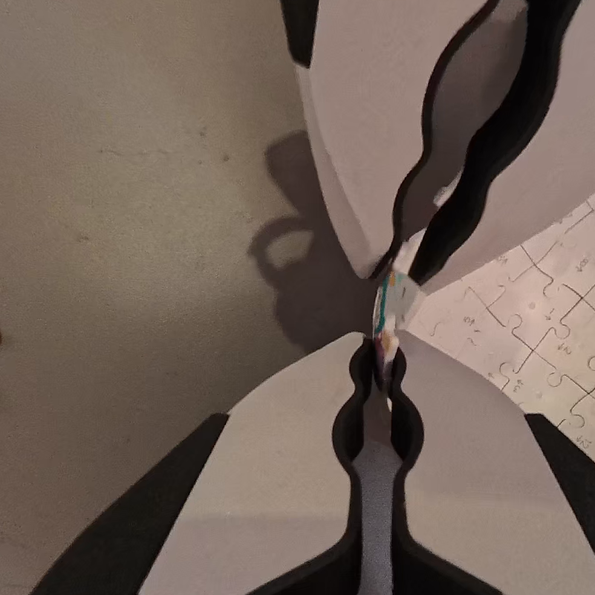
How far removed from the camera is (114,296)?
179 millimetres

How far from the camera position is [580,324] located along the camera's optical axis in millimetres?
177

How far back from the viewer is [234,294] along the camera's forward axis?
0.184 metres

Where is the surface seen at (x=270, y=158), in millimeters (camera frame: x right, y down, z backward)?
(-6, -49, -196)

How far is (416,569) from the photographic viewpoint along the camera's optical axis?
62 millimetres

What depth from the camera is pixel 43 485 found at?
0.539ft

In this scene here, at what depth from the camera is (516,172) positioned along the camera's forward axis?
9.5 cm

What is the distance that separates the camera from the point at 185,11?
0.203 m

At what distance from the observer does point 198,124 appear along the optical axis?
19.5 centimetres

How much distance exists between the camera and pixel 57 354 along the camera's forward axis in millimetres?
173

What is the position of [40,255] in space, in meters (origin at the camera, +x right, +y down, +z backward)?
(-0.079, -0.011, -0.179)
